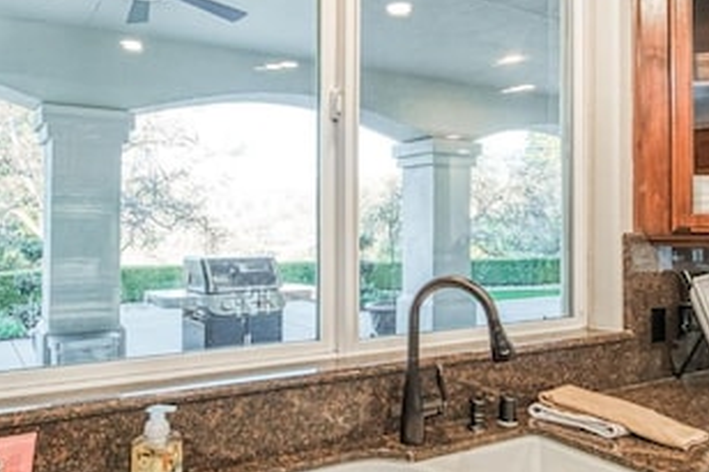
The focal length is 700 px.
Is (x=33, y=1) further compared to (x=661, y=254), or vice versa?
(x=661, y=254)

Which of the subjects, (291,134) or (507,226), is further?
(507,226)

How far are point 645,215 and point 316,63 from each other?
1.07 metres

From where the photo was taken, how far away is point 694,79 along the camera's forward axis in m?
1.95

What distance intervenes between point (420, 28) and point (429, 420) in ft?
3.59

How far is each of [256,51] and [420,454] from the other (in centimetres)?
107

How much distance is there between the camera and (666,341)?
209 centimetres

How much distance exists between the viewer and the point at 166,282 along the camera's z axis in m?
1.61

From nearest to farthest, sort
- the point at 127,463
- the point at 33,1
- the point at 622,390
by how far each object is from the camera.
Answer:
1. the point at 127,463
2. the point at 33,1
3. the point at 622,390

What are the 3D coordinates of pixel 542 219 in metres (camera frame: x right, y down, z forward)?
(0.57, -0.05, 2.10)

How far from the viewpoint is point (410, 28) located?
1974 mm

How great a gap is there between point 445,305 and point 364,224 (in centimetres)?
36

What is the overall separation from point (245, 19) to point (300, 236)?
611 mm

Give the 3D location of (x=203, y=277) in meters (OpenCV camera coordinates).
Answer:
(-0.35, 0.09, 1.65)

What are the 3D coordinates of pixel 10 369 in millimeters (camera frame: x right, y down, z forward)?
(-643, 248, 1352)

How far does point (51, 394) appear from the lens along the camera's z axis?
4.36ft

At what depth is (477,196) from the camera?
2.08 meters

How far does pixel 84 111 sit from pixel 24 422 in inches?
28.1

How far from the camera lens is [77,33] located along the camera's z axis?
5.44 feet

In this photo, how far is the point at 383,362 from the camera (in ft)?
5.33

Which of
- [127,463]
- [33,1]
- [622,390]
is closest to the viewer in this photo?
[127,463]

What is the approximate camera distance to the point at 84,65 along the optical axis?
165 cm

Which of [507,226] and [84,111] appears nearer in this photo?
[84,111]
